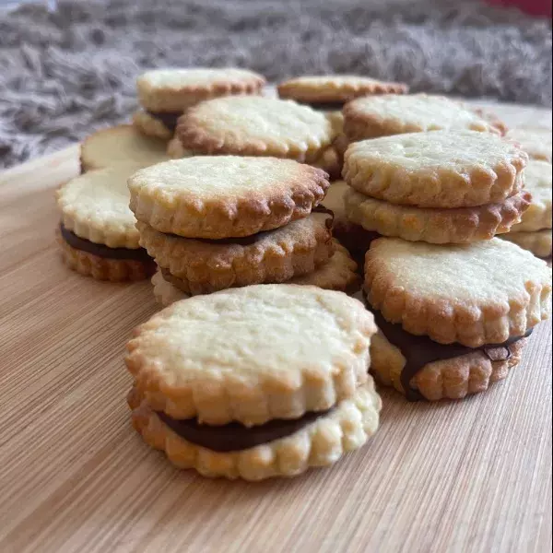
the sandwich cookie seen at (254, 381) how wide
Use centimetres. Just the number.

4.8

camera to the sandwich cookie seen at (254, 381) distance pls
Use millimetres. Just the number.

199

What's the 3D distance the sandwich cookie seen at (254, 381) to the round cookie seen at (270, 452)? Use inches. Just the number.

0.6

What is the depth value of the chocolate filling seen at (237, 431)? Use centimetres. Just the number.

20.3

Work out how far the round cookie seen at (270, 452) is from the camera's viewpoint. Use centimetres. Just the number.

20.4

